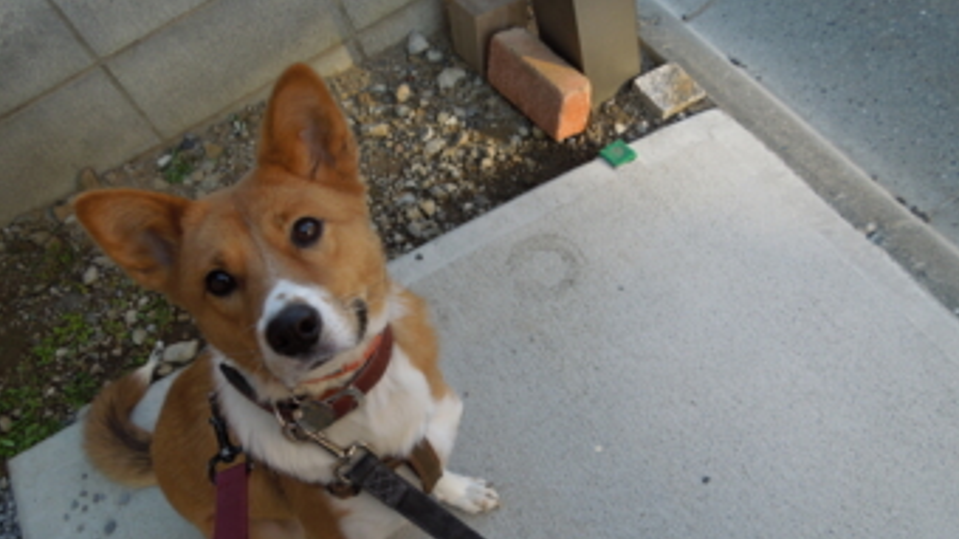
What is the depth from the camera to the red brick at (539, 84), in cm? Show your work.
Edge pixels: (489, 40), (587, 125)
Real size across the view ~ 22.3 cm
Apparent size = sqrt((587 - 489)**2 + (125 - 40)**2) = 130 px
Focal length ~ 810 px
Depth = focal length * real size / apparent size = 810 * 22.3 / 130 = 138.9 cm
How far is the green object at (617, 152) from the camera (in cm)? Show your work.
Edge pixels: (609, 143), (629, 163)
Real size across the view ~ 4.7 cm
Apparent size = sqrt((629 - 609)**2 + (163 - 143)**2) = 28 px
Depth = focal length * real size / apparent size = 810 * 4.7 / 28 = 136.0 cm
